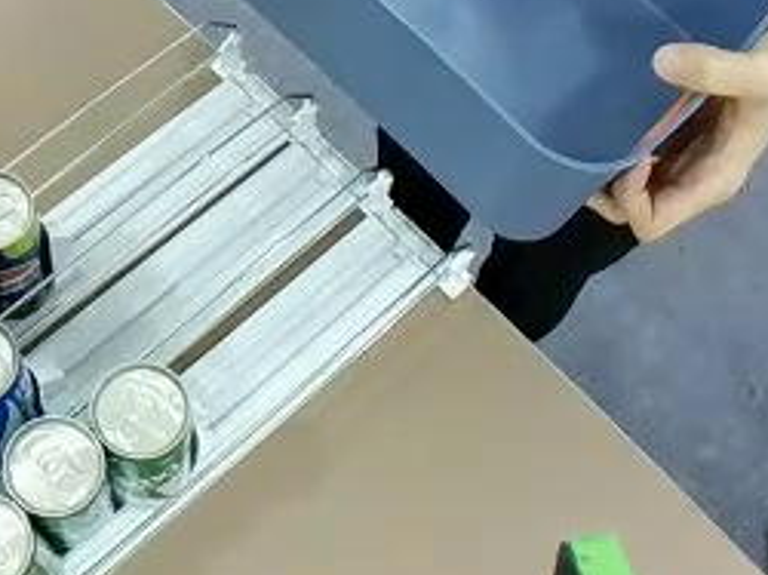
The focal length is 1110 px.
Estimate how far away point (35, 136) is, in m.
0.783
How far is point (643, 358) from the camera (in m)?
1.686
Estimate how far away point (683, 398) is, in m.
1.662
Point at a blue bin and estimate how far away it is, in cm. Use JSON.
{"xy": [532, 59], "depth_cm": 58.6}
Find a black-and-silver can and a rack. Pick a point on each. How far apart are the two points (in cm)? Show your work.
Black-and-silver can: pixel (56, 465), depth: about 54.4 cm
Rack: pixel (225, 250), depth: about 74.2 cm
Offset across the image: about 13.7 cm
Depth offset = 74.2 - 54.4 = 19.8 cm
Straight-line distance = sqrt(offset across the image^2 + depth offset^2) = sqrt(13.7^2 + 19.8^2) = 24.1 cm
